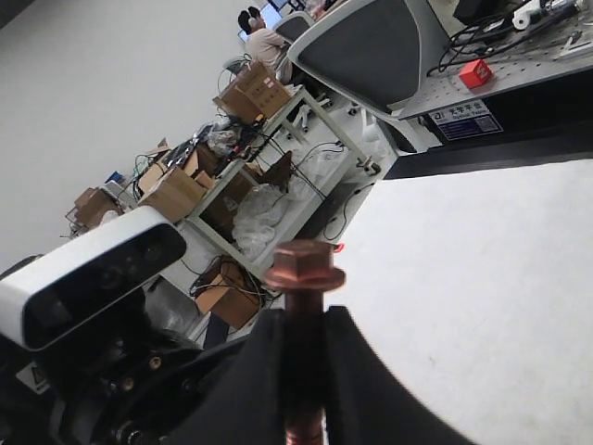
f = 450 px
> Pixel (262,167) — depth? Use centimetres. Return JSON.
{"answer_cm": 266.3}
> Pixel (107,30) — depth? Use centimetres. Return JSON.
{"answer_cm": 331.6}
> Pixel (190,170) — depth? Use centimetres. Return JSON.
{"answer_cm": 218.8}
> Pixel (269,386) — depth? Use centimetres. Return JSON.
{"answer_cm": 8.0}
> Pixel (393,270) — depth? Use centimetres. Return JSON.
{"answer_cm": 61.6}
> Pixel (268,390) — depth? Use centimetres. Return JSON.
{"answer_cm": 7.9}
